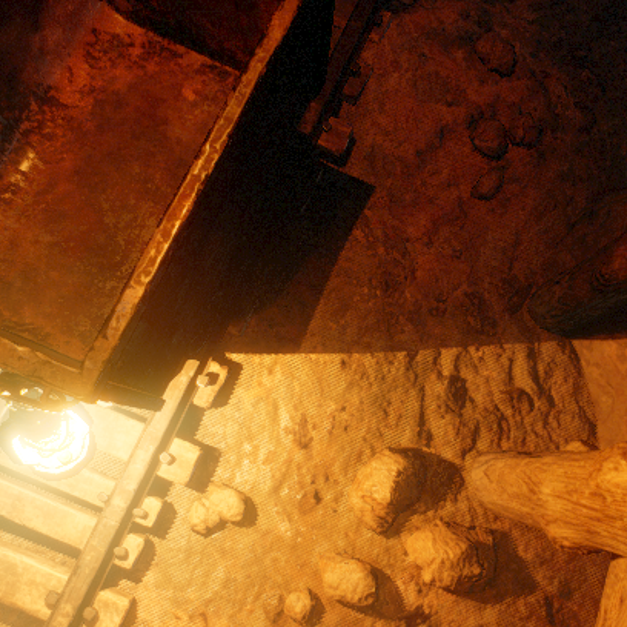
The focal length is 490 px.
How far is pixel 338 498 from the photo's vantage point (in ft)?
8.47

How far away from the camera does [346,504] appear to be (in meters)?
2.57

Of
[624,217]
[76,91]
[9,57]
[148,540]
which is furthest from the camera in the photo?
[624,217]

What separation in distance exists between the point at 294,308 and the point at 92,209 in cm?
111

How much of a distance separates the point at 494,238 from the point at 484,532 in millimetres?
1731

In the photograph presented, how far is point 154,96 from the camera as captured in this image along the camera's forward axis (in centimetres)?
214

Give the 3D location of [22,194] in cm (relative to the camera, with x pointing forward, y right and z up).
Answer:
(199, -112, 45)

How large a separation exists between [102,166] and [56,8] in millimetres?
565

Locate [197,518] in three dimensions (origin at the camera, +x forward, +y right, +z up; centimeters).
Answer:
(246, -59, -105)

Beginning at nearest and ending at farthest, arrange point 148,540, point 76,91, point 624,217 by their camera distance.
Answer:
point 76,91, point 148,540, point 624,217

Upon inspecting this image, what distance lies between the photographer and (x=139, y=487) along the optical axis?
2.40 metres

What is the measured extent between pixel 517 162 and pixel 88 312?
265cm

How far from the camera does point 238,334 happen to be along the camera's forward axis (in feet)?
8.67

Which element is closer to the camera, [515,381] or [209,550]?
[209,550]

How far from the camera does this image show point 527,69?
3.26 metres

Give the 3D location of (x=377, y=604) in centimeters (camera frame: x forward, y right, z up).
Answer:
(243, 33, -151)

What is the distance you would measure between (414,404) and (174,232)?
1924 mm

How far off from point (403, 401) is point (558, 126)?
2.06m

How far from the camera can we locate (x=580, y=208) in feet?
10.1

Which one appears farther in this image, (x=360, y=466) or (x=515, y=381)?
(x=515, y=381)

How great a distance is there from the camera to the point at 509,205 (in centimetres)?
310

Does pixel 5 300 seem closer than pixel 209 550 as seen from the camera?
Yes

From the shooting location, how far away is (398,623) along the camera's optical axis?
2.39 metres
